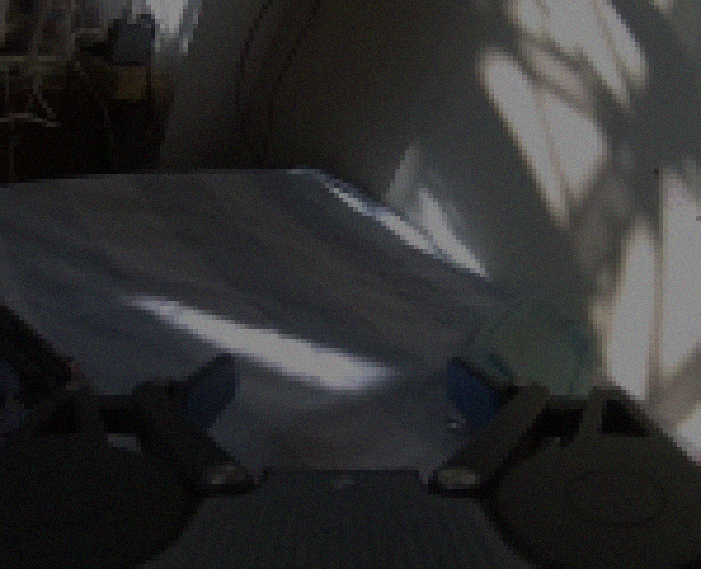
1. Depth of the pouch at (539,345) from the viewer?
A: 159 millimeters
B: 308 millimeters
B: 308 millimeters
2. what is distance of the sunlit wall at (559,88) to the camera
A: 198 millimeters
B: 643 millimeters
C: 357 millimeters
C: 357 millimeters
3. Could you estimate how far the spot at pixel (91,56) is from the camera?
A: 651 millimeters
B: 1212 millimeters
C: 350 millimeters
C: 350 millimeters
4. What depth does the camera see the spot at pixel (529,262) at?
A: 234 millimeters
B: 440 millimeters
B: 440 millimeters
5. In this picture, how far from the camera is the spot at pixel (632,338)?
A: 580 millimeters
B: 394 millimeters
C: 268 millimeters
B: 394 millimeters
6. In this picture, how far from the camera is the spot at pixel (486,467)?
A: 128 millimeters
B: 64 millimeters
B: 64 millimeters
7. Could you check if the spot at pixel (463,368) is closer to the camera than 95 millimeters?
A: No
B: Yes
A: No
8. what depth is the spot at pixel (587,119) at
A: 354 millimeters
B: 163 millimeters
A: 354 millimeters
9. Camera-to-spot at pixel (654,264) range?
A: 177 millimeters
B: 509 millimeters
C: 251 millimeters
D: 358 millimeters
D: 358 millimeters
